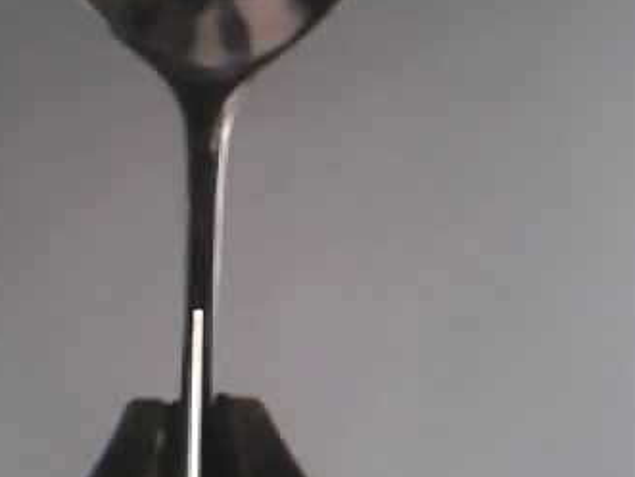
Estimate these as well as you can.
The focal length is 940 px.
Q1. Is the distance from the camera to pixel (133, 462) greater than the distance to pixel (256, 372)?
A1. nope

Q2. what's the real distance pixel (133, 462) to pixel (394, 386)
Use centimetres.
A2. approx. 76.9 cm

Q3. How far apart are pixel (256, 372) and pixel (499, 144) in real space, point to point, in centimetres?
A3. approx. 29.1 cm

